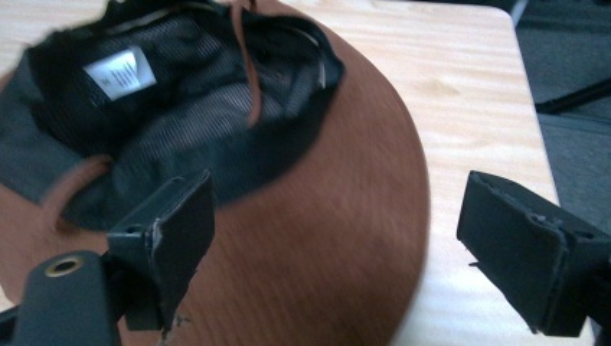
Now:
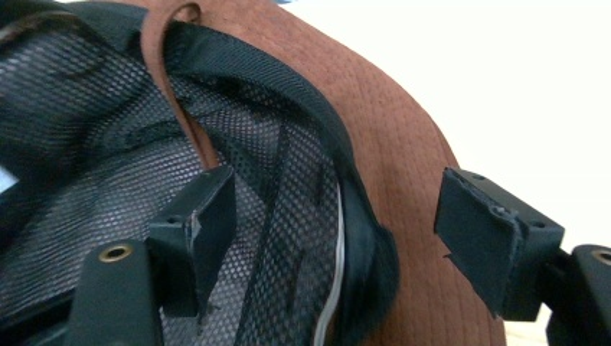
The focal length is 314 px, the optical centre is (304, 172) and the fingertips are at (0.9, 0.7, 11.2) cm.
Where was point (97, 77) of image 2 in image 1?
[197, 43]
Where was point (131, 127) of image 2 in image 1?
[207, 78]
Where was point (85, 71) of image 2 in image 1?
[192, 39]
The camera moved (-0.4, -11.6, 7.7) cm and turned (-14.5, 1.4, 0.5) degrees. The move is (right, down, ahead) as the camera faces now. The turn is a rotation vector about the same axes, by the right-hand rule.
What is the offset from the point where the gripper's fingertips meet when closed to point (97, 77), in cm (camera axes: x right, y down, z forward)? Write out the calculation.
Same point in image 1: (197, 43)
Lens distortion: small
Without the rotation = (197, 43) rotated by (14.5, -1.4, -0.5) degrees = (169, -64)
Parallax in y = -64 − 77 = -141 px
Pixels from centre = -64 − 172 = -236 px
Depth = (focal length × move down − pixels from centre × move ahead) / parallax = (314 × (-11.6) − (-236) × 7.7) / (-141) = (-3642.4 − (-1817.2)) / (-141) = -1825.2 / (-141) = 12.9 cm
Right of the camera = (x − centre x) × depth / focal length = (97 − 304) × 12.9 / 314 = -8.5 cm
Down from the camera = (y − centre y) × depth / focal length = (77 − 172) × 12.9 / 314 = -3.9 cm
Offset = (right, down, depth) − fingertips = (-8.5, -3.9, 12.9) − (0.9, 0.7, 11.2) = (-9.4, -4.6, 1.7) cm
Between the fingers? no
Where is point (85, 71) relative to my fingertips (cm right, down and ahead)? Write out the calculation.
Same point in image 1: (192, 39)
Lens distortion: small
Without the rotation = (192, 39) rotated by (14.5, -1.4, -0.5) degrees = (163, -69)
Parallax in y = -69 − 71 = -140 px
Pixels from centre = -69 − 172 = -241 px
Depth = (focal length × move down − pixels from centre × move ahead) / parallax = (314 × (-11.6) − (-241) × 7.7) / (-140) = (-3642.4 − (-1855.7)) / (-140) = -1786.7 / (-140) = 12.8 cm
Right of the camera = (x − centre x) × depth / focal length = (85 − 304) × 12.8 / 314 = -8.9 cm
Down from the camera = (y − centre y) × depth / focal length = (71 − 172) × 12.8 / 314 = -4.1 cm
Offset = (right, down, depth) − fingertips = (-8.9, -4.1, 12.8) − (0.9, 0.7, 11.2) = (-9.8, -4.8, 1.6) cm
Between the fingers? no
